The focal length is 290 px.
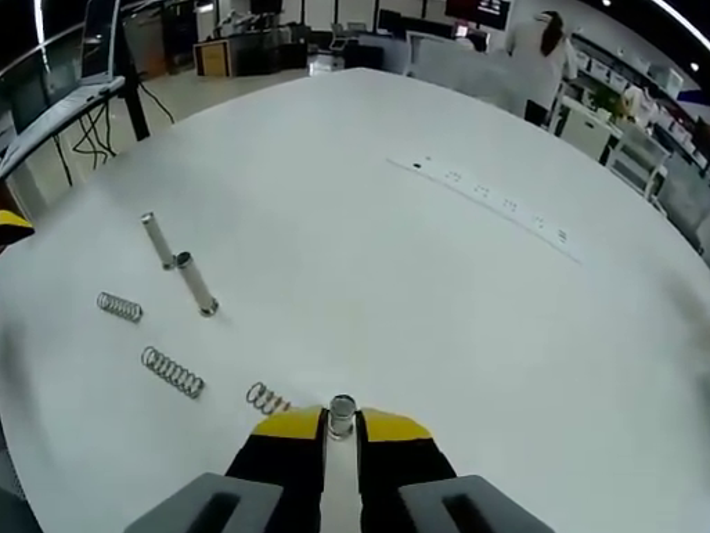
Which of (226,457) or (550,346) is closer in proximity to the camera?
(226,457)

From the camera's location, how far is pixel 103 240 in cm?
24.8

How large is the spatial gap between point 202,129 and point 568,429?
65.0 centimetres

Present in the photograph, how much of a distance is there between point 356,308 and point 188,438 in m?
0.153

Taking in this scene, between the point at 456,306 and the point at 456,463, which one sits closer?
the point at 456,463

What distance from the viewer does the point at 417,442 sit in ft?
0.259

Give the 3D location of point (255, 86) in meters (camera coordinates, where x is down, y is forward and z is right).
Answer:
(-2.540, 3.373, -1.334)

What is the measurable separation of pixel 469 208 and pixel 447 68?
894 mm

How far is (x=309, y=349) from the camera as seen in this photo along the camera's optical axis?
19.4cm

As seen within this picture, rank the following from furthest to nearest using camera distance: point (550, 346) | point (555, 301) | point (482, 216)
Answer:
1. point (482, 216)
2. point (555, 301)
3. point (550, 346)

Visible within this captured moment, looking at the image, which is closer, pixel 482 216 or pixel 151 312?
pixel 151 312

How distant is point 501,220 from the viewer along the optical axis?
0.318 meters

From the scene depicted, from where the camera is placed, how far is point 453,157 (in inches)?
16.31

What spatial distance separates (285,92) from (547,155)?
2.031 feet

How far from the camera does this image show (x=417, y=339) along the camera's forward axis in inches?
8.11

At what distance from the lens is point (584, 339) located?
0.215 metres

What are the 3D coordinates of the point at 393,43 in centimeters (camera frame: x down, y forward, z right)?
(-327.8, 337.5, 62.4)

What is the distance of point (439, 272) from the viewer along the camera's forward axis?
0.253 metres

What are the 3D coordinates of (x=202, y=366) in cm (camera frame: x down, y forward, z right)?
(6.9, 17.6, -10.5)

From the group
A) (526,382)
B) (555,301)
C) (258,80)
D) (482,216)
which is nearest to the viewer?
(526,382)

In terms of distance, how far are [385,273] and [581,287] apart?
0.235 metres

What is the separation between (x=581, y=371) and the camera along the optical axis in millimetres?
192

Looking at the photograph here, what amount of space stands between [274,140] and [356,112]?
194 mm
